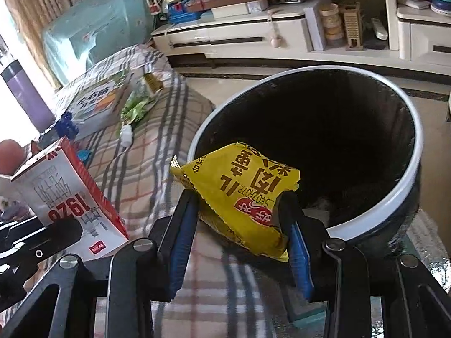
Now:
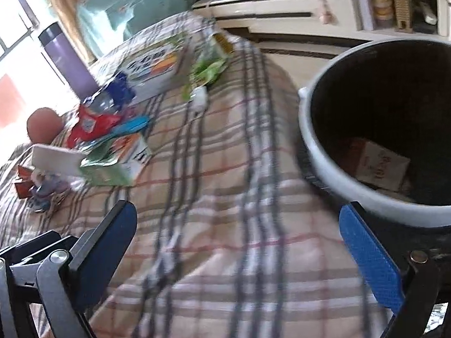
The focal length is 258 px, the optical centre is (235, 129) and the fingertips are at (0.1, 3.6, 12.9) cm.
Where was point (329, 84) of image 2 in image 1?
[229, 118]
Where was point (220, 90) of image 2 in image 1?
[144, 127]
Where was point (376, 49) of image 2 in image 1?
[276, 83]
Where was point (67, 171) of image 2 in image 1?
[25, 199]
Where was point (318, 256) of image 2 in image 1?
[192, 269]
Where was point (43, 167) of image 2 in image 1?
[6, 195]
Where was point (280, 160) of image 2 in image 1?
[173, 190]
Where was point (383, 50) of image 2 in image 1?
[284, 82]
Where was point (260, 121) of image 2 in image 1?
[165, 156]
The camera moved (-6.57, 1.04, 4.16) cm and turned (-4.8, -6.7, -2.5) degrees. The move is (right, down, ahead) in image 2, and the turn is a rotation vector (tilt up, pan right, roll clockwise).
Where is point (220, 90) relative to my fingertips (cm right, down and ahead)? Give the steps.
Match in image 1: (144, 127)
Lens distortion: too large to triangulate
Depth by eye ~ 30.1 cm
Right of the camera = (x - centre x) * depth / focal length = (220 - 235) * 30.1 / 258 = -1.8 cm
Down from the camera = (y - centre y) * depth / focal length = (90 - 129) * 30.1 / 258 = -4.6 cm
From the fingertips = (right, down, depth) - fingertips = (-1.8, -4.6, 30.1) - (0.1, 3.6, 12.9) = (-1.9, -8.2, 17.2) cm
Between the fingers? no
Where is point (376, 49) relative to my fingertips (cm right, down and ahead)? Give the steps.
Match in image 1: (276, 83)
Lens distortion: too large to triangulate
Depth by eye ~ 23.1 cm
Right of the camera ~ 14.7 cm
Down from the camera ~ -8.3 cm
From the fingertips = (right, down, depth) - fingertips = (14.7, -8.3, 23.1) - (0.1, 3.6, 12.9) = (14.6, -11.9, 10.2) cm
Between the fingers? no
